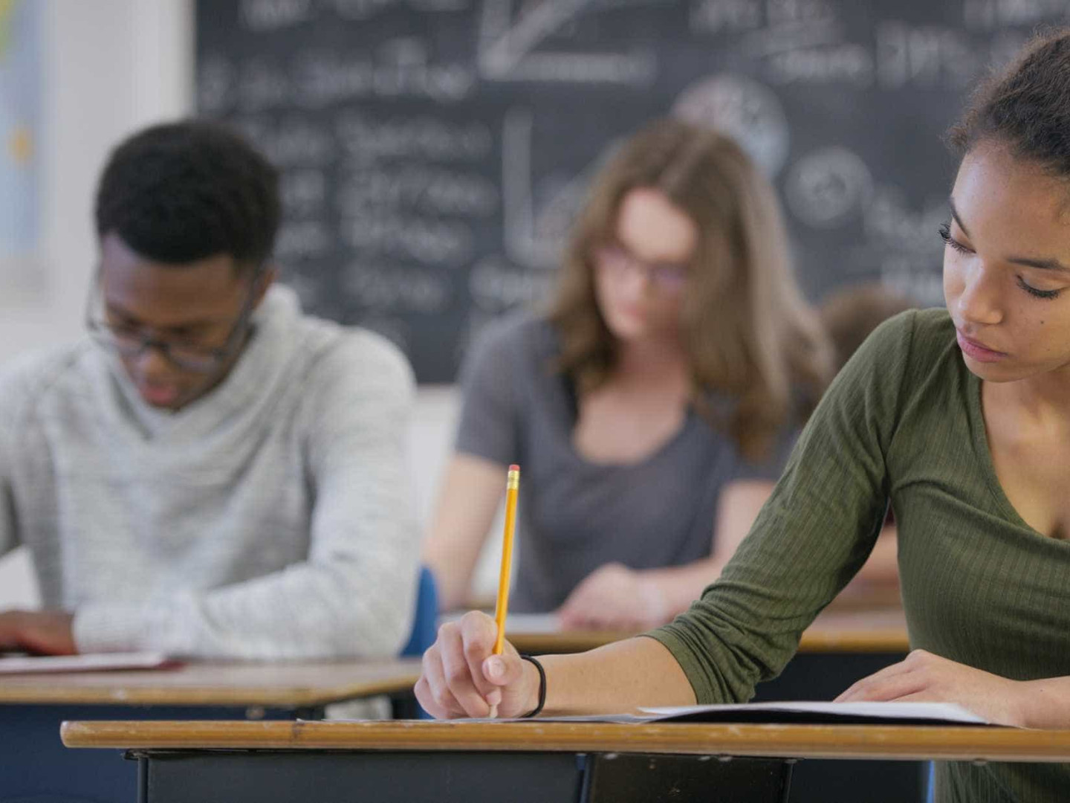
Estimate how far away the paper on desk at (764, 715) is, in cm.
265.1
